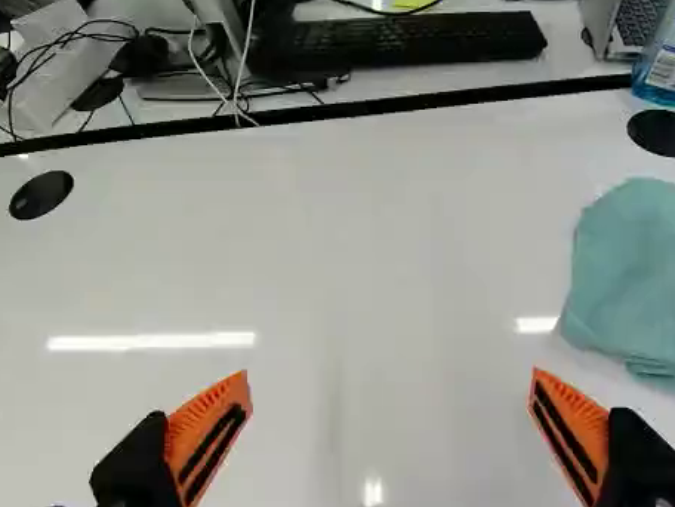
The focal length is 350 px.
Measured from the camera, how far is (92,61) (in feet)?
2.250

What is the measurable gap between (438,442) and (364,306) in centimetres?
14.5

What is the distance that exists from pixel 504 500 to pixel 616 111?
0.500 m

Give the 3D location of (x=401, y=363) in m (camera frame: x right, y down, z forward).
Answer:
(0.059, 0.101, 0.308)

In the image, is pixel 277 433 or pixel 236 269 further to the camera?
pixel 236 269

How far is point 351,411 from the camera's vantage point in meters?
0.292

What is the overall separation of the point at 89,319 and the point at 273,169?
272 mm

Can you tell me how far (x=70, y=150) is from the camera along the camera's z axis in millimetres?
606

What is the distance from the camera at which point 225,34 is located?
564 millimetres

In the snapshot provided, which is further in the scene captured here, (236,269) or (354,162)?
(354,162)

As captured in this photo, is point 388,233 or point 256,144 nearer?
point 388,233

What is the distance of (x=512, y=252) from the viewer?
355 mm

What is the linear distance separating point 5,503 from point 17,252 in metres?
0.305

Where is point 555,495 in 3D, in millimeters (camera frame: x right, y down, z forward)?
(162, 180, 223)

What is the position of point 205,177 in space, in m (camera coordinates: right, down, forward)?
(-0.172, -0.098, 0.514)

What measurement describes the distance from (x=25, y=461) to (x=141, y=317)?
0.511 feet

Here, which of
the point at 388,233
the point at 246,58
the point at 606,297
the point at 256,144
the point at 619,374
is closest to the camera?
the point at 619,374

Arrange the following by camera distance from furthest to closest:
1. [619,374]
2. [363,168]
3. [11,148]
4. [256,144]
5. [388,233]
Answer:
1. [11,148]
2. [256,144]
3. [363,168]
4. [388,233]
5. [619,374]

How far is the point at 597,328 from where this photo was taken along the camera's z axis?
0.898 feet

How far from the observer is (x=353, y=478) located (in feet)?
0.857

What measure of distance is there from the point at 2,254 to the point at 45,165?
16.1cm

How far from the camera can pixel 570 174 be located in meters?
0.402

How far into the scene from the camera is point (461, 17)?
0.588m
